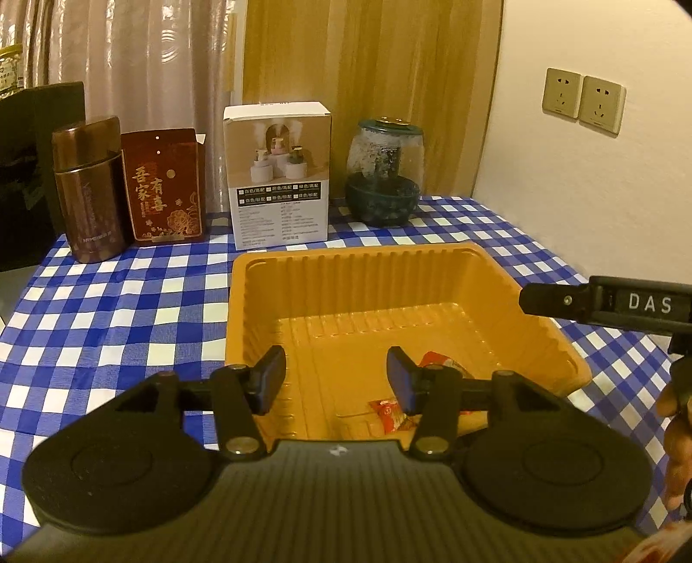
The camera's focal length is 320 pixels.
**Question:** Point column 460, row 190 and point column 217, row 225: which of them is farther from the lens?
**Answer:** Point column 460, row 190

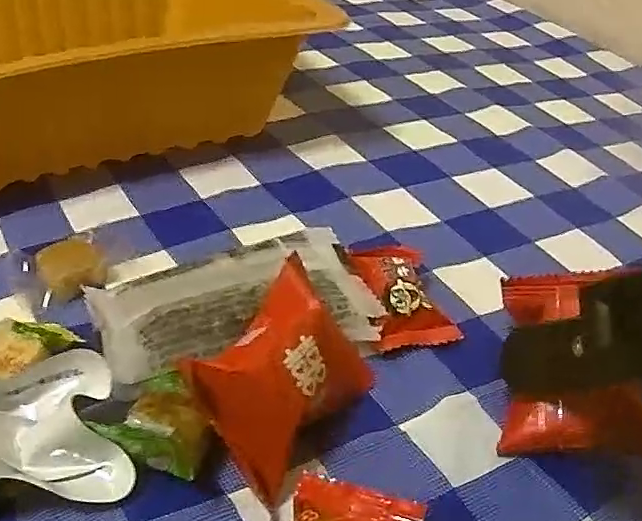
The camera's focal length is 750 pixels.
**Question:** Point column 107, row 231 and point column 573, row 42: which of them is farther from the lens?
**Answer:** Point column 573, row 42

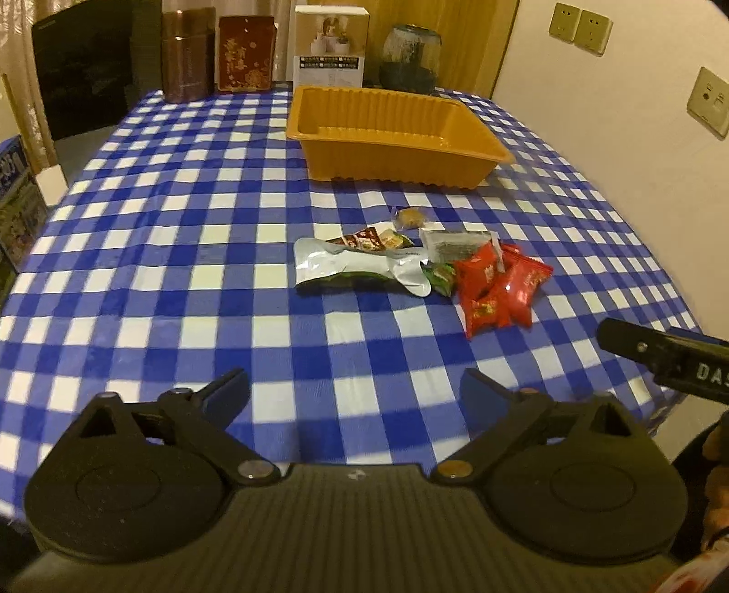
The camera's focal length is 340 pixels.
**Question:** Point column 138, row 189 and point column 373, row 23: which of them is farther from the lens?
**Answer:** Point column 373, row 23

